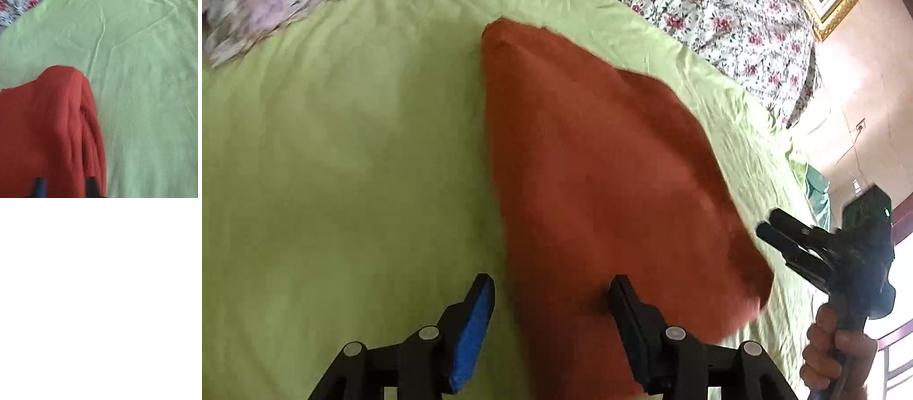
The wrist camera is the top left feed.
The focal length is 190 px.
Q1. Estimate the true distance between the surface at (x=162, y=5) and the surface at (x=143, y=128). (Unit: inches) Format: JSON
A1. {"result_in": 8.4}

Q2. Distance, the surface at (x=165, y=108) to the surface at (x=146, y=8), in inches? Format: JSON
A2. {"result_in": 7.5}

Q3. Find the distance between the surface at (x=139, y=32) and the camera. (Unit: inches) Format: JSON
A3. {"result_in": 10.9}

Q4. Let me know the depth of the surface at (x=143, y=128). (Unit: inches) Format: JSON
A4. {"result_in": 7.6}

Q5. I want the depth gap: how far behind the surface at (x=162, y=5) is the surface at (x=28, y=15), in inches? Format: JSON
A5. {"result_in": 7.5}

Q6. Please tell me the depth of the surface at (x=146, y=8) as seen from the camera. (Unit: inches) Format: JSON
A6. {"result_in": 11.6}

